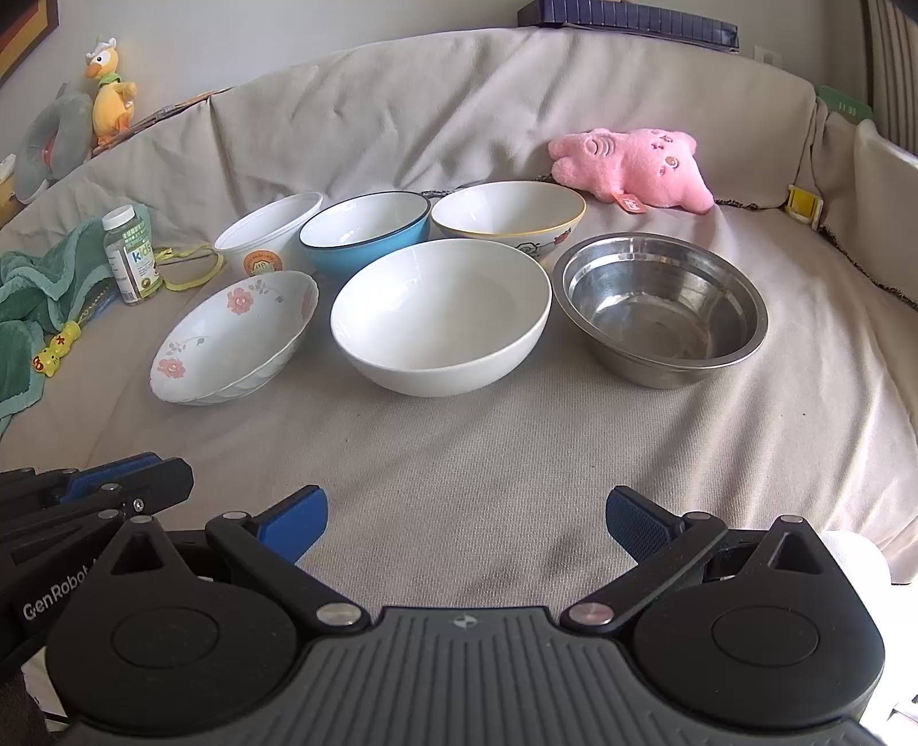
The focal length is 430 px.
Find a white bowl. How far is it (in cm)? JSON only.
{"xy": [439, 316], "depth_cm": 37.0}
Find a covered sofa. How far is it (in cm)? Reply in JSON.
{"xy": [459, 459], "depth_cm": 28.3}
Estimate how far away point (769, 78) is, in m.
0.467
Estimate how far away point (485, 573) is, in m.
0.228
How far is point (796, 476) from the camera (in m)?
0.238
